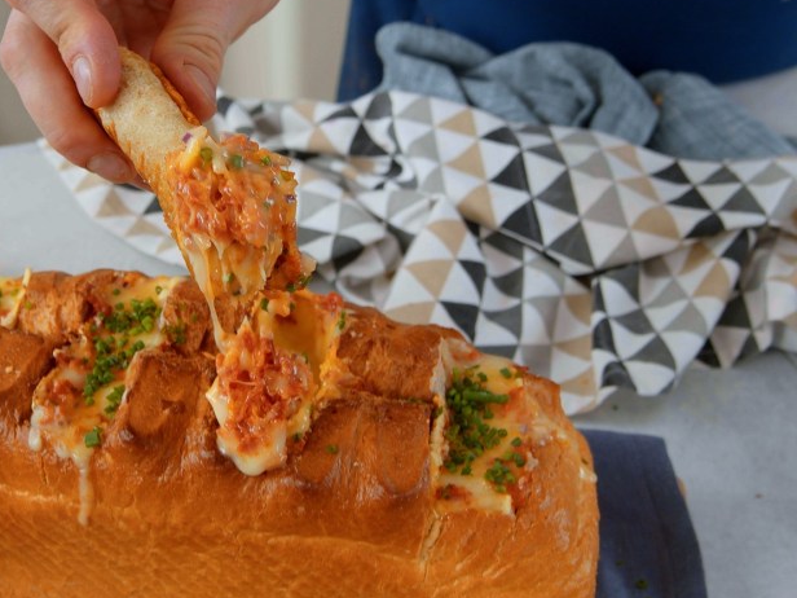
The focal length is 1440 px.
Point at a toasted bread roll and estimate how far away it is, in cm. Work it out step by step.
Location: (208, 190)
Endpoints: (120, 51), (281, 286)
Size in pixels = sqrt((281 - 120)^2 + (286 - 51)^2) = 285 px
Actual size: about 8.6 cm
Distance from the camera = focal length * actual size / size in pixels = 1440 * 8.6 / 285 = 43.5 cm
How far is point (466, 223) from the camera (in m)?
0.647
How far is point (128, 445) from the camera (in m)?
0.459
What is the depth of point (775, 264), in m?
0.608
